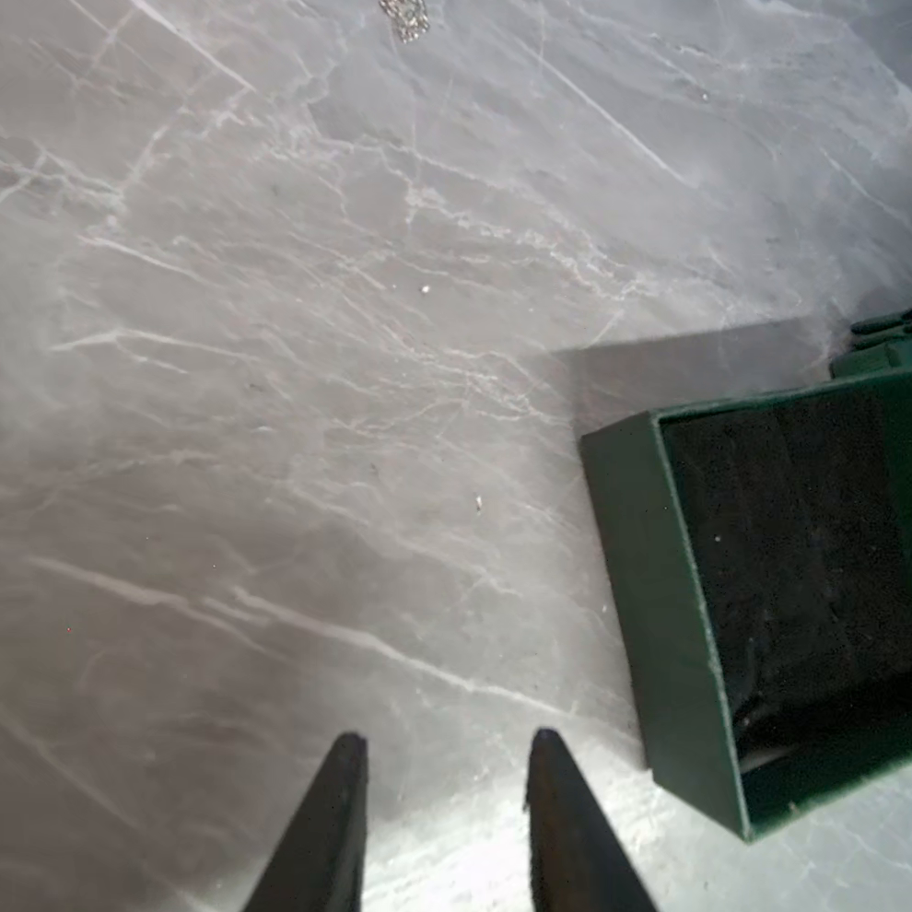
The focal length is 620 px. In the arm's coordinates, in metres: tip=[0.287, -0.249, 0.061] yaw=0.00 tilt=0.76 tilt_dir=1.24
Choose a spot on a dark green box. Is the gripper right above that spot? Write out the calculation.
Dark green box: pixel (750, 801)
Where the gripper would land: (391, 703)
Error right in the image ≈ 0.071 m
Error up in the image ≈ -0.018 m
Image right, in the arm's axes = (cos(yaw), sin(yaw)) = (cos(0.00), sin(0.00)) = (1.000, 0.000)
Image up, in the arm's axes = (-sin(yaw), cos(yaw)) = (0.000, 1.000)
Move = error right · image right + error up · image up = 0.071 · (1.000, 0.000) + (-0.018) · (0.000, 1.000) = (0.071, -0.018) m
Target = tip + move = (0.287, -0.249) + (0.071, -0.018) = (0.358, -0.267) m
Distance to move = √(0.071² + (-0.018)²) = 0.073 m
Lined up (within 0.02 m)? 0.073 ≥ 0.02, so no
